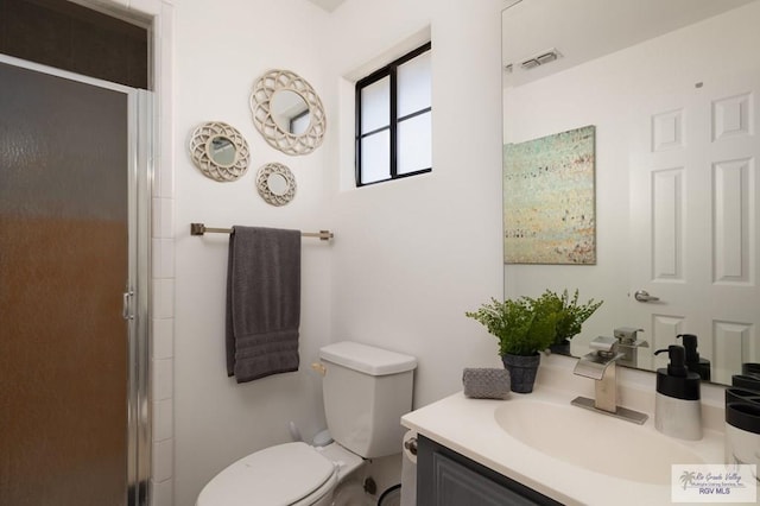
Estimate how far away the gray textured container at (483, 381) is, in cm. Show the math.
Endpoints: (462, 383), (510, 383)
Real span ~ 13.0 cm
Span in the image = 510 - 462 = 48 px
Focal length ~ 360 px
Distance = focal length * real span / span in the image = 360 * 13.0 / 48 = 97.5 cm
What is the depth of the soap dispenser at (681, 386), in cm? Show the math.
Endpoints: (678, 344), (678, 438)
Real span ~ 20.6 cm
Span in the image = 438 - 344 = 94 px
Distance = focal length * real span / span in the image = 360 * 20.6 / 94 = 78.9 cm
